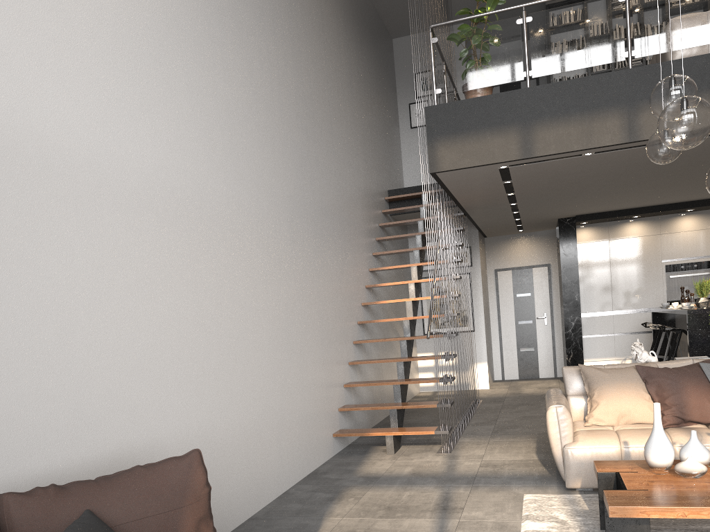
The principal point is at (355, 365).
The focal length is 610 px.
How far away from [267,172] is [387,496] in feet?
9.17

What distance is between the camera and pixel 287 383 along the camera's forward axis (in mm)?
5154

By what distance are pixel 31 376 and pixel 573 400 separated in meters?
3.97

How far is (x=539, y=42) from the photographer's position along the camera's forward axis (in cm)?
532

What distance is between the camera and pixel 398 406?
6168 millimetres

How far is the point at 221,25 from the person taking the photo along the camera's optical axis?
441 cm

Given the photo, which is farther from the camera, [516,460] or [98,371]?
[516,460]

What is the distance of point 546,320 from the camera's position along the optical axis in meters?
11.0

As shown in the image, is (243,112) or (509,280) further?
(509,280)

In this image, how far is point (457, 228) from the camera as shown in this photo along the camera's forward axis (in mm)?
7933

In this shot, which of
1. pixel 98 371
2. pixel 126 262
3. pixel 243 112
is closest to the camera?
pixel 98 371

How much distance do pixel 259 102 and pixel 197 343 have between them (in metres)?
2.31

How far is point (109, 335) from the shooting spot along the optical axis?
121 inches

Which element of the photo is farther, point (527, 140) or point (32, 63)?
point (527, 140)

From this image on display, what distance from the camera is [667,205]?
29.1 feet

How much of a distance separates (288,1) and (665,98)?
405 cm

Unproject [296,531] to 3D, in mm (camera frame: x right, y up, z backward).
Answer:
(-386, -1101, -3997)

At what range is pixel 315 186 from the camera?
20.0 ft

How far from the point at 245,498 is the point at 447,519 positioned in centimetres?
143

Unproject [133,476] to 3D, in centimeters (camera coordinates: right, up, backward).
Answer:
(-83, -42, -226)

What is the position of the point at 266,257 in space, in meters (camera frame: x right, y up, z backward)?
(-0.71, 0.87, -4.91)

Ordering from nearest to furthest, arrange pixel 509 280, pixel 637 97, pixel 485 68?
pixel 637 97 → pixel 485 68 → pixel 509 280

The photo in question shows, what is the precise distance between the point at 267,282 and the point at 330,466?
6.15 ft
